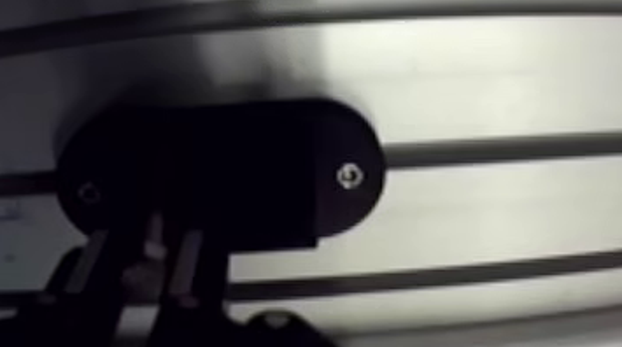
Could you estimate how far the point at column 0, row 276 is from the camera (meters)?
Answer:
The estimated depth of the point at column 0, row 276 from the camera is 0.231 metres.
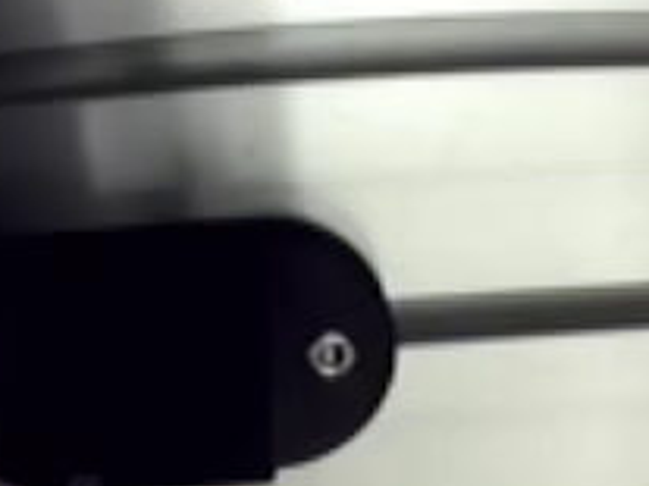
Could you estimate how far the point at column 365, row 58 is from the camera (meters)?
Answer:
The estimated depth of the point at column 365, row 58 from the camera is 0.200 metres.
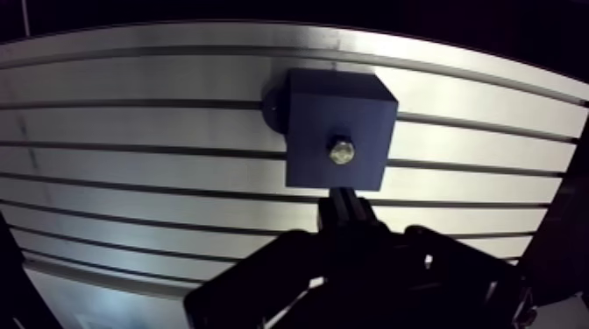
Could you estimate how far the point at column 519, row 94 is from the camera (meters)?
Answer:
The estimated depth of the point at column 519, row 94 from the camera is 0.276 metres.
